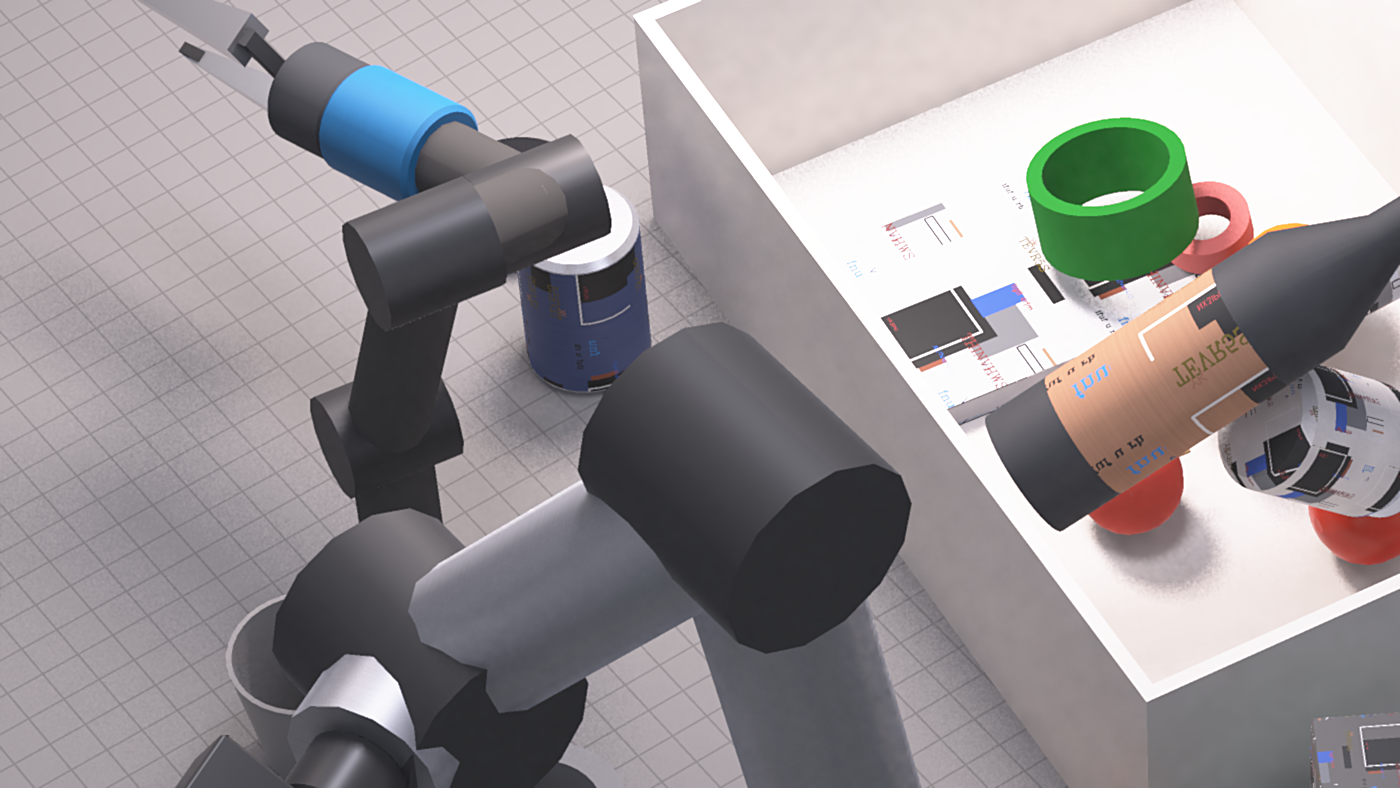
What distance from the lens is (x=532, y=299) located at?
383.1 centimetres

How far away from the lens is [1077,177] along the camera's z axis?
389.2 cm

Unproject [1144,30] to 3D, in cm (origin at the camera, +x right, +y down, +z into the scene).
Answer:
(27.3, -22.3, 404.7)

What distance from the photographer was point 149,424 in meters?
3.883

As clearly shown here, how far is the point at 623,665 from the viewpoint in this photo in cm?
373.6

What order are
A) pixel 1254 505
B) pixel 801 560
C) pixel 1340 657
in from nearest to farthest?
pixel 801 560 → pixel 1340 657 → pixel 1254 505

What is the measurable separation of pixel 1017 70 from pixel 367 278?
0.742 metres

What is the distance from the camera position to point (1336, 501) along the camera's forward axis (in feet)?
11.925

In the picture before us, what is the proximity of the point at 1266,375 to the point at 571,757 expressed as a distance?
0.437 metres

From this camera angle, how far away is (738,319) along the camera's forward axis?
389.1 centimetres

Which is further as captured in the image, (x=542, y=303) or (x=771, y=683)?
(x=542, y=303)

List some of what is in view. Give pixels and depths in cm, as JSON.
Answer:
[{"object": "jar", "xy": [1321, 444], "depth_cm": 359.6}]

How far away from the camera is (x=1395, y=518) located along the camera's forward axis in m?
3.702

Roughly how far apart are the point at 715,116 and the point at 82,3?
53.0 centimetres

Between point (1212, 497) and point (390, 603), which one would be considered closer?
point (390, 603)

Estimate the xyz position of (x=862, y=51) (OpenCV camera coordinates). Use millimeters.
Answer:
(97, -205, 3948)

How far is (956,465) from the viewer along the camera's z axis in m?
3.615

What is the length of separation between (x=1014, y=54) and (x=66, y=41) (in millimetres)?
593
